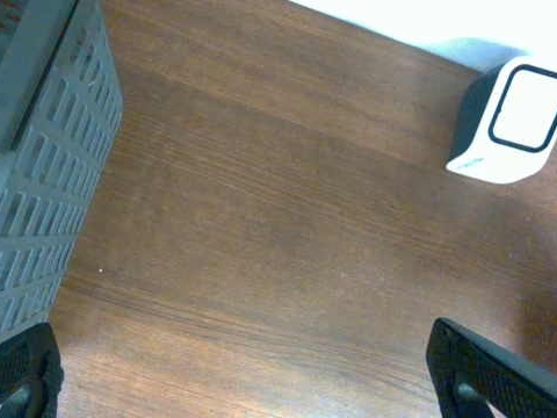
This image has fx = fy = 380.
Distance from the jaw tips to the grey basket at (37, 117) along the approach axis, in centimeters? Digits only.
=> 12.9
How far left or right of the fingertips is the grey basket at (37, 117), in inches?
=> left by 4.4
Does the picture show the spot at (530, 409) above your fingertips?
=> no
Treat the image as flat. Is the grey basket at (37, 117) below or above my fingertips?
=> above
